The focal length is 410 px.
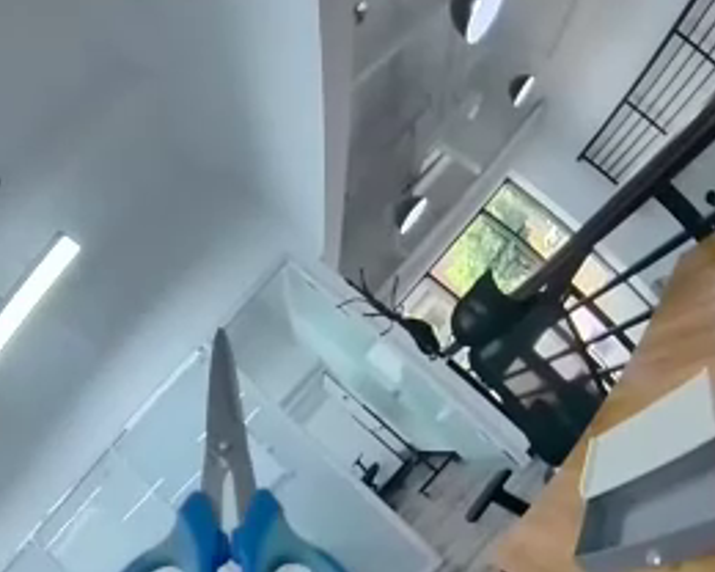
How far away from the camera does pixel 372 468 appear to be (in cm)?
560.3

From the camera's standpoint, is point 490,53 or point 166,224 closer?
point 166,224

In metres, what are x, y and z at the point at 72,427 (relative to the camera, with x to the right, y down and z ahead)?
(-2.285, 1.074, 2.700)

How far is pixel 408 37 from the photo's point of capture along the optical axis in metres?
5.550

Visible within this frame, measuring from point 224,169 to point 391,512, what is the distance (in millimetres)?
3035

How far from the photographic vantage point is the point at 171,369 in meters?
2.982

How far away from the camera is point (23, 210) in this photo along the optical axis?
7.860 feet

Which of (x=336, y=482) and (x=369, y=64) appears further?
(x=369, y=64)

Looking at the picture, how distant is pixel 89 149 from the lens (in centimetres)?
268.3

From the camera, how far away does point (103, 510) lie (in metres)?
2.493

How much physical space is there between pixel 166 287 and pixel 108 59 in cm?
179.3

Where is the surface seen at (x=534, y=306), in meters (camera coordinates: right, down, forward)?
(0.553, 0.048, 1.335)

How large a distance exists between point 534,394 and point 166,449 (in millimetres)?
2590

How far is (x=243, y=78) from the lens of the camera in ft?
7.404

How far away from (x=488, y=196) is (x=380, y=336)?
551.6 centimetres

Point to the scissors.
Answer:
[229,521]

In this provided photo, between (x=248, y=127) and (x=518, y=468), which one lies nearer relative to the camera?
(x=248, y=127)

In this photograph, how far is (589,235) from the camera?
5.372 feet
